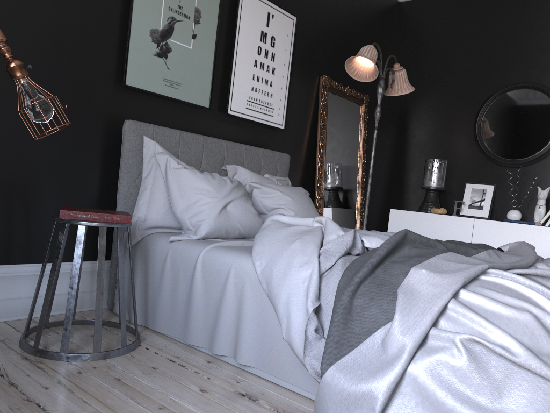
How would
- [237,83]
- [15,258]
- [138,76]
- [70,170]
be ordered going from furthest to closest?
[237,83]
[138,76]
[70,170]
[15,258]

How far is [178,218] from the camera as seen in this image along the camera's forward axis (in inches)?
119

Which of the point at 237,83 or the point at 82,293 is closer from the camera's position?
the point at 82,293

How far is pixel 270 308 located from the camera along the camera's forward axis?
2325mm

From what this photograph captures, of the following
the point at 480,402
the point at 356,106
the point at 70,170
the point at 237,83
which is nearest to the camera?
the point at 480,402

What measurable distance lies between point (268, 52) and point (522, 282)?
307 centimetres

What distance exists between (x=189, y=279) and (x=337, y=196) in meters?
2.87

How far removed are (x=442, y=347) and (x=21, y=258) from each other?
2439mm

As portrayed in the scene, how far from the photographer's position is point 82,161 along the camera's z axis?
3081mm

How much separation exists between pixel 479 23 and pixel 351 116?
1.84 m

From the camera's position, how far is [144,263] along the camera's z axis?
2.98 meters

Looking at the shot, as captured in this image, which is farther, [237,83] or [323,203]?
[323,203]

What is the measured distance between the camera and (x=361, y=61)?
4444mm

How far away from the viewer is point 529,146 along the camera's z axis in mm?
5082

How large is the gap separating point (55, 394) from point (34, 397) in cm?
7

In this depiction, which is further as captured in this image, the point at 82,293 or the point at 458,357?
the point at 82,293

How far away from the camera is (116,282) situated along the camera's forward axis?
3182 mm

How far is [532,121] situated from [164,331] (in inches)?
174

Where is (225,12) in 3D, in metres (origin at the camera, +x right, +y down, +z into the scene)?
(-0.40, -1.65, 3.88)

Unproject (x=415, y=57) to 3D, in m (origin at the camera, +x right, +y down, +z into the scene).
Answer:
(1.76, -1.98, 5.96)

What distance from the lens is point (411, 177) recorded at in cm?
594

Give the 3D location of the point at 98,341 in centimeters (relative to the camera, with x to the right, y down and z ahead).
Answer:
(-88, 62, 237)

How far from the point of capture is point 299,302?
206 cm
